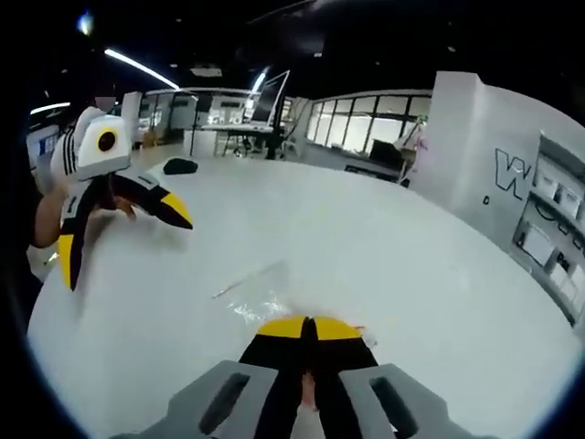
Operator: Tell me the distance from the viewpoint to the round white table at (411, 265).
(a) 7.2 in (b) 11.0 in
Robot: b
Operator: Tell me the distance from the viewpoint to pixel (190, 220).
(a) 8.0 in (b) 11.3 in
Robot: a
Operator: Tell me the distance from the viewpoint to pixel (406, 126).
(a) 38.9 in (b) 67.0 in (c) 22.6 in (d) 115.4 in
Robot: d
